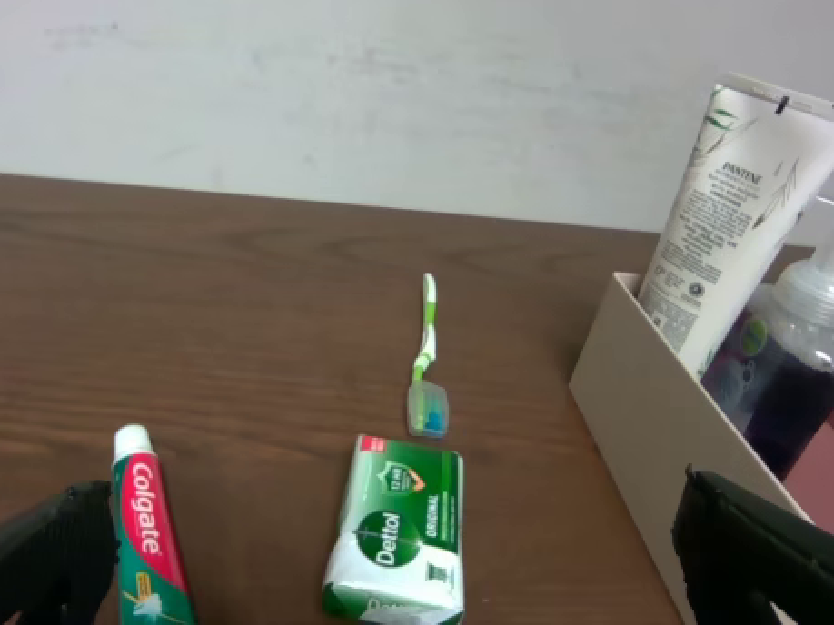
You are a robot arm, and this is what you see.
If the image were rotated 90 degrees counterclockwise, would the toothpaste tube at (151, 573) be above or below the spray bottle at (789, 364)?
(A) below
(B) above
(A) below

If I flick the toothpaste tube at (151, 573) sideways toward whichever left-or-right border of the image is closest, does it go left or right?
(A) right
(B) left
(B) left

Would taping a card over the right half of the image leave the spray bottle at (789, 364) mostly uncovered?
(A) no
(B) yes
(A) no

